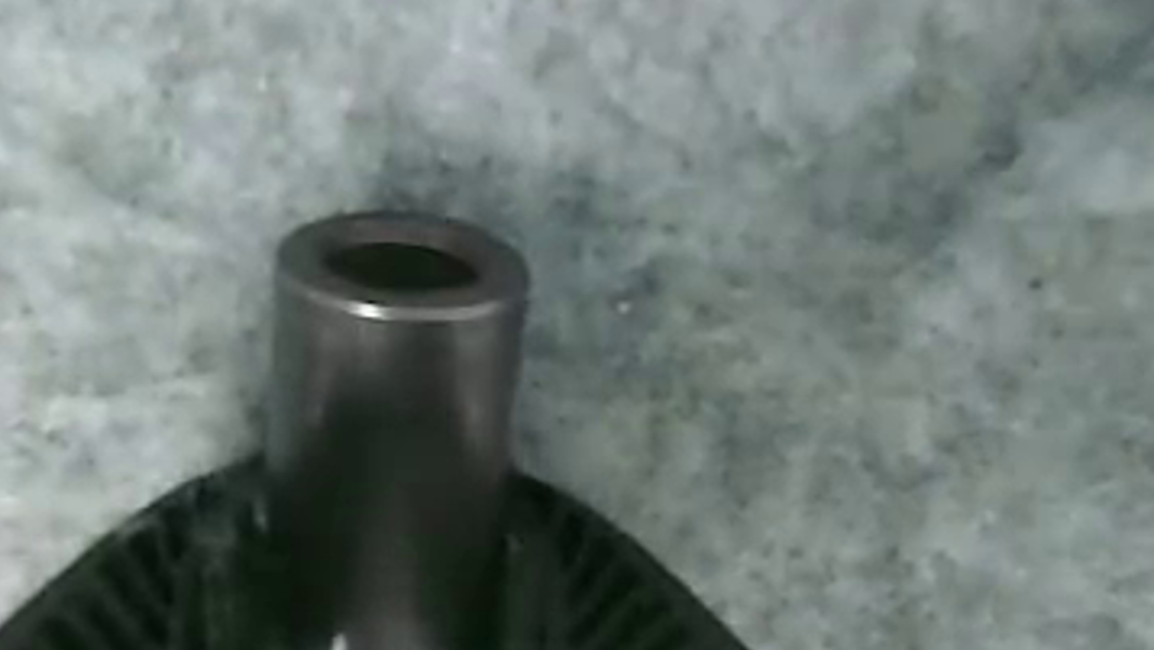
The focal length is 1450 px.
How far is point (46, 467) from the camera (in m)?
0.122
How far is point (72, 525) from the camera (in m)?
0.123
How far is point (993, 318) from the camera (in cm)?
12.2
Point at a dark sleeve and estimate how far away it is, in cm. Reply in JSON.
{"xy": [395, 422], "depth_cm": 10.2}
